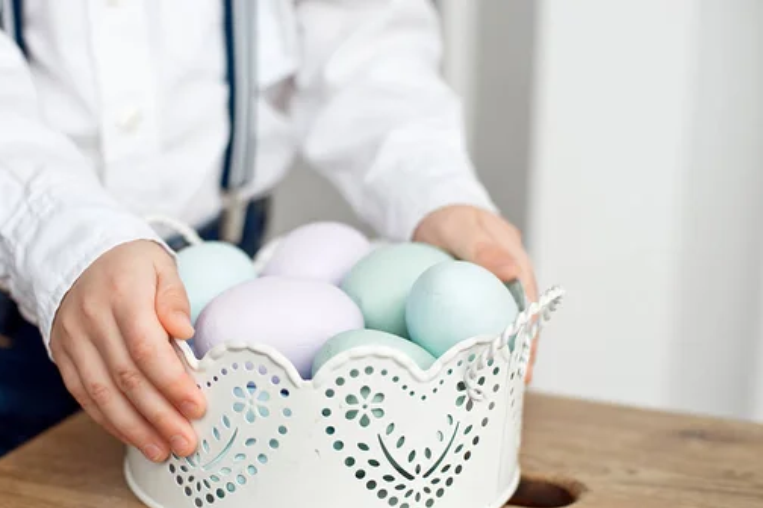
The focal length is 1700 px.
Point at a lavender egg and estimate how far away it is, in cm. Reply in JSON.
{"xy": [279, 318], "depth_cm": 77.6}
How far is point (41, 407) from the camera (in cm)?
105.7
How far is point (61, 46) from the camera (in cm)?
96.9
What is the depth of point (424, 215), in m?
0.944
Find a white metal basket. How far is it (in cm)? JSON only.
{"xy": [350, 443], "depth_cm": 74.6}
